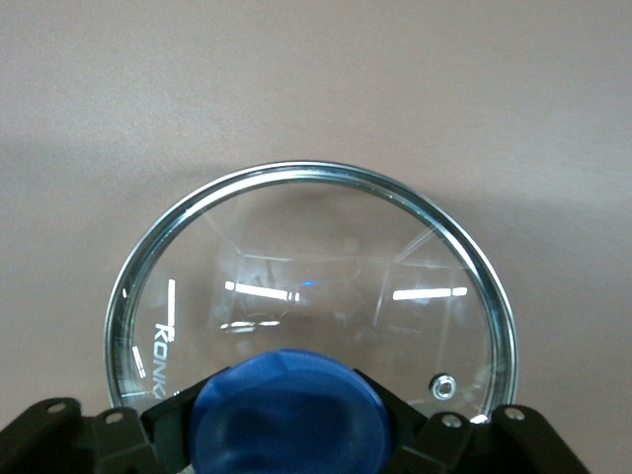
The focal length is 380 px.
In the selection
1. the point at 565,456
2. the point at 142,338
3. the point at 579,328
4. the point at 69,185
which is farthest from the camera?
the point at 579,328

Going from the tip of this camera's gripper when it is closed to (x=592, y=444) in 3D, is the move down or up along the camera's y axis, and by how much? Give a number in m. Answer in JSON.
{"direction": "down", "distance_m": 0.075}

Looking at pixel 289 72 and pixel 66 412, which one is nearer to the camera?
pixel 66 412

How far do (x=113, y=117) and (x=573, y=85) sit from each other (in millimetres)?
262

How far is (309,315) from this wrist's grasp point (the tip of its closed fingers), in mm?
62

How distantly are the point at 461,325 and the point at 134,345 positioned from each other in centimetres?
17.2

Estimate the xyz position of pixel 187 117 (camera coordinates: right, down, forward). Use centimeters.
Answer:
(-7.5, -7.0, 21.5)

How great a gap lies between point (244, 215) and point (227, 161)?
1.33 inches

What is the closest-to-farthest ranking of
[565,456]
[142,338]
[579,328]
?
[565,456]
[142,338]
[579,328]

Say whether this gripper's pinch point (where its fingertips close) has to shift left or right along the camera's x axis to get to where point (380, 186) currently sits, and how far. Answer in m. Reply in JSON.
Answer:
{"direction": "right", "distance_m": 0.037}

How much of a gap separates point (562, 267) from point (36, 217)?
0.319 metres

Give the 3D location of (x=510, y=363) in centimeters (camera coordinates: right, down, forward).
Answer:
(8.6, 5.5, 17.1)

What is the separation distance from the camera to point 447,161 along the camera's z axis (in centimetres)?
22.2

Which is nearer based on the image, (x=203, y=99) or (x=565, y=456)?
(x=565, y=456)

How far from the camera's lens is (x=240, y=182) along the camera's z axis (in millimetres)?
162

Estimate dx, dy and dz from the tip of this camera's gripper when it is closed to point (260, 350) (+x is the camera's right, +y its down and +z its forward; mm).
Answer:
(-24, 2, 62)

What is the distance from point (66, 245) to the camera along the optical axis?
0.742ft

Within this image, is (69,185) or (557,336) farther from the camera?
(557,336)

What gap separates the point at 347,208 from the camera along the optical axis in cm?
21.5

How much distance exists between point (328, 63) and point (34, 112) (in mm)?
167

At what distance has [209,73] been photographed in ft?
0.694

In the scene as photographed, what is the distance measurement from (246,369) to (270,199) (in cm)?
11.5

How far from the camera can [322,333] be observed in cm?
22.6

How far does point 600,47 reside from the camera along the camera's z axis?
213 millimetres

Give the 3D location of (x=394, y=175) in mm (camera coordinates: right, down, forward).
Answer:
(44, -38, 223)

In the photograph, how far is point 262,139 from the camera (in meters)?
0.218

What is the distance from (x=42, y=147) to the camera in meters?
0.216
